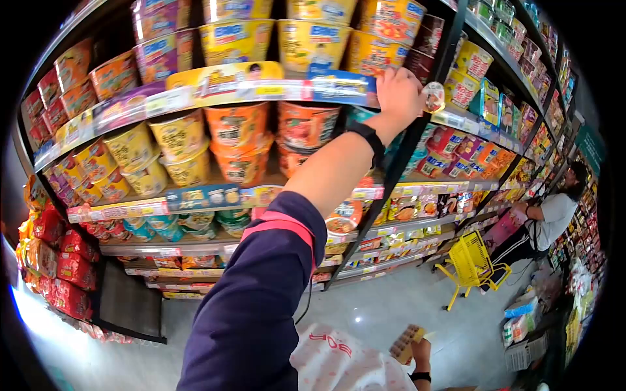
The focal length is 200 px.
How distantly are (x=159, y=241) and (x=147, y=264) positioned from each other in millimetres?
343

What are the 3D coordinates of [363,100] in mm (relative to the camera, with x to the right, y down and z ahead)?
(104, -196, 322)

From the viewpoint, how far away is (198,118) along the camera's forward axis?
33.7 cm

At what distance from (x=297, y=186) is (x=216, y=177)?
1.160 feet

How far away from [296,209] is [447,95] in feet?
1.81

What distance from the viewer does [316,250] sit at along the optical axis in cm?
23.1

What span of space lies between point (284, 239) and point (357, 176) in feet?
0.45

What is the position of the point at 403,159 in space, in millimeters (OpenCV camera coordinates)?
(247, -122, 465)

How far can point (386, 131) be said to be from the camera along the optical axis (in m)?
0.26

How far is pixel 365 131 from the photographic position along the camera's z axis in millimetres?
252

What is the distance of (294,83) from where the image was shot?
28.4 centimetres

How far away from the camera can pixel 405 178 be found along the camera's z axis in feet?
1.93

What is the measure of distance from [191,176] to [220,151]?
0.11 m

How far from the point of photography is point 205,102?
260 mm

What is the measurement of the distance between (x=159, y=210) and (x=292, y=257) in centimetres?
45.1

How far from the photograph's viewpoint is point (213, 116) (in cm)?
31.9

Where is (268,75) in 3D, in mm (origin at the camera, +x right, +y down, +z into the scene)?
(-64, -215, 270)

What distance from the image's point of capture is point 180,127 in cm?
31.2
